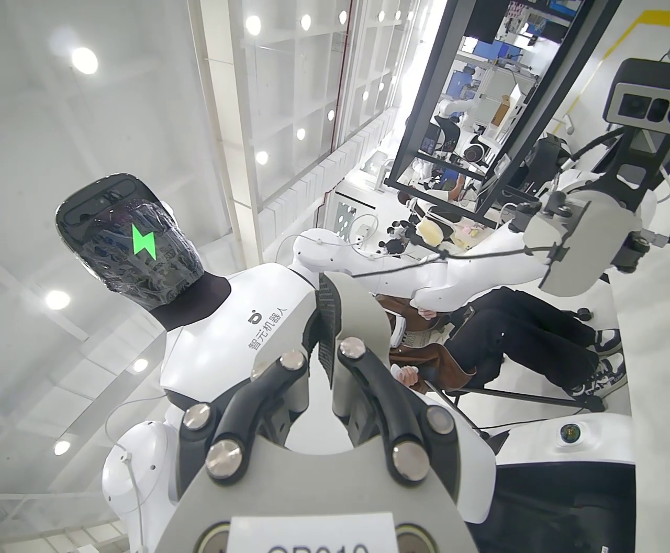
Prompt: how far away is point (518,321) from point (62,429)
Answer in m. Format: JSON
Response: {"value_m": 3.83}

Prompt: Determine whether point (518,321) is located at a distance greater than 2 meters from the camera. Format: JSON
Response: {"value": false}

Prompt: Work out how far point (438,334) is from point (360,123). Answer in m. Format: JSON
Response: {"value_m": 5.32}

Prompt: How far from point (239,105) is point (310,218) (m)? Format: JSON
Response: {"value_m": 2.29}

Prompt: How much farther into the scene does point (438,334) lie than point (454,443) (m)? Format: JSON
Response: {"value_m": 0.96}

